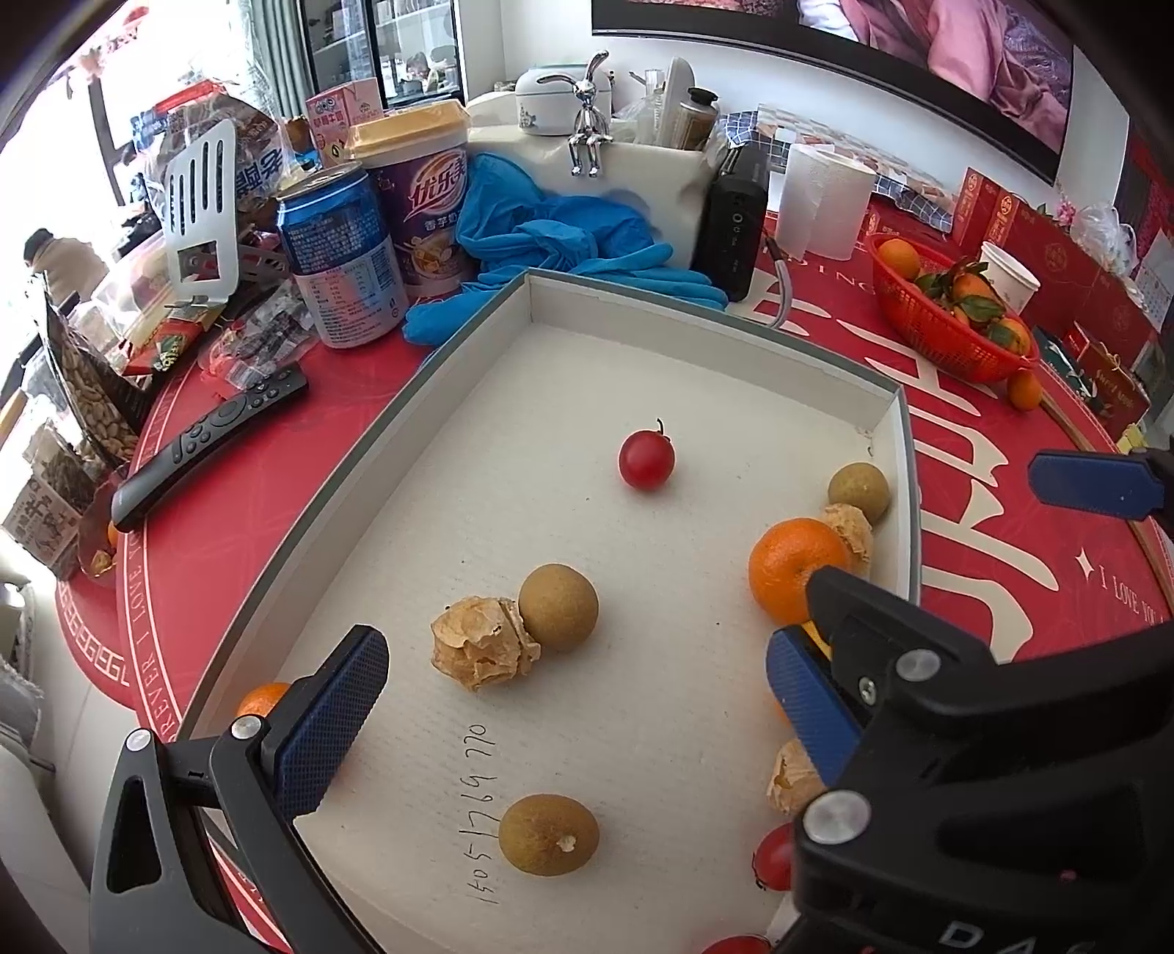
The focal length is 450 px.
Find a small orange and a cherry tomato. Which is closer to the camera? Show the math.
Small orange: pixel (263, 698), depth ≈ 10.5 cm
Cherry tomato: pixel (646, 459), depth ≈ 16.2 cm
Depths: 10.5 < 16.2
Closer: small orange
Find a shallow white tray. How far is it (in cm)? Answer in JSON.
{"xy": [705, 309], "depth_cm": 19.5}
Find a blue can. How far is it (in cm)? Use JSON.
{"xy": [342, 257], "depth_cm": 19.2}
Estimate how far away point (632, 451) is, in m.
0.16
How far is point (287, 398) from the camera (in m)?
0.21
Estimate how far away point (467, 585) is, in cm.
15.5
